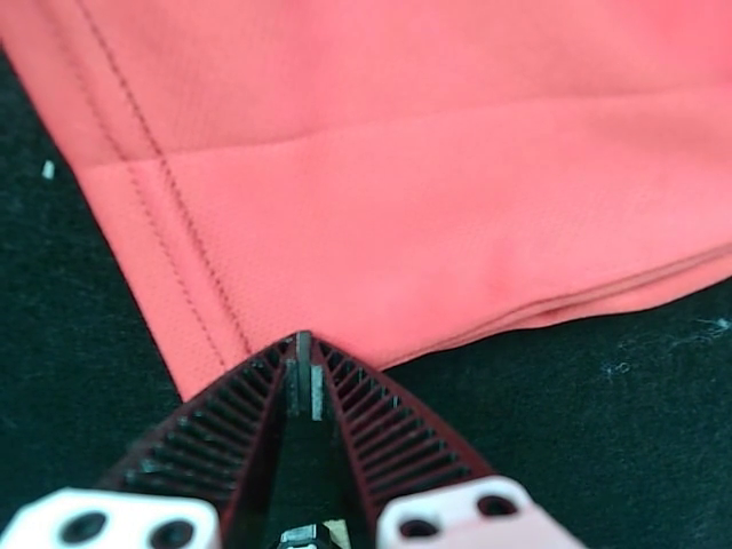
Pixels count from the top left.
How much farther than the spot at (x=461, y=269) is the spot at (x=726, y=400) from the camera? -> 3.4 centimeters
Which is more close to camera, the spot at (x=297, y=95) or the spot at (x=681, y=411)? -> the spot at (x=297, y=95)
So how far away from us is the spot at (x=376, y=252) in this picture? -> 13.7 centimeters
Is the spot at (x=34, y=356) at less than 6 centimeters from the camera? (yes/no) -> no
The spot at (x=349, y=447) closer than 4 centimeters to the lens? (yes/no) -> no
